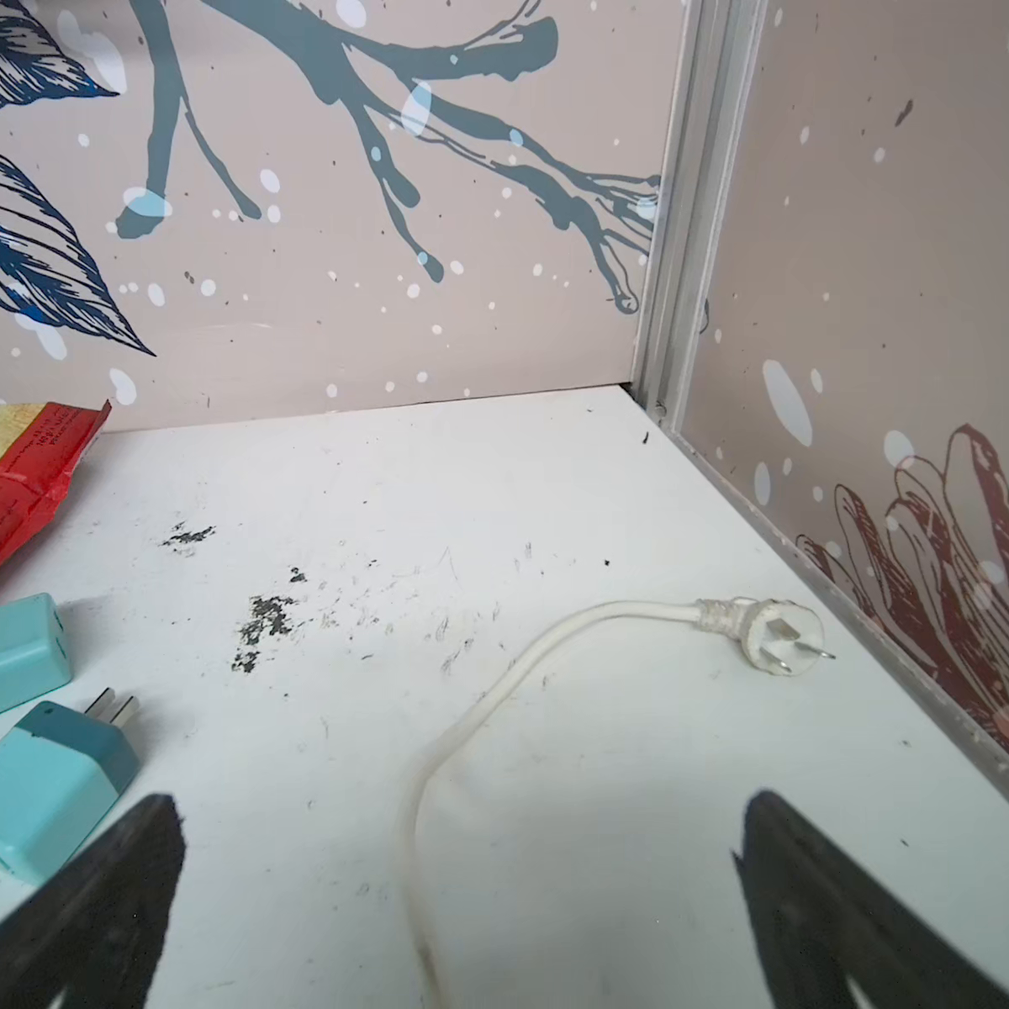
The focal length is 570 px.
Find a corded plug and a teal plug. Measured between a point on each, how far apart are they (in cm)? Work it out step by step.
Corded plug: at (774, 628), depth ≈ 25.4 cm
Teal plug: at (23, 810), depth ≈ 18.6 cm
Offset in the image plane ≈ 28.8 cm
Depth offset = 25.4 - 18.6 = 6.8 cm
Straight-line distance = √(offset in the image plane² + depth offset²) = √(28.8² + 6.8²) = 29.6 cm
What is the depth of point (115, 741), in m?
0.207
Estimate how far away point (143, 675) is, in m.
0.258
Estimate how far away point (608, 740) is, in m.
0.231
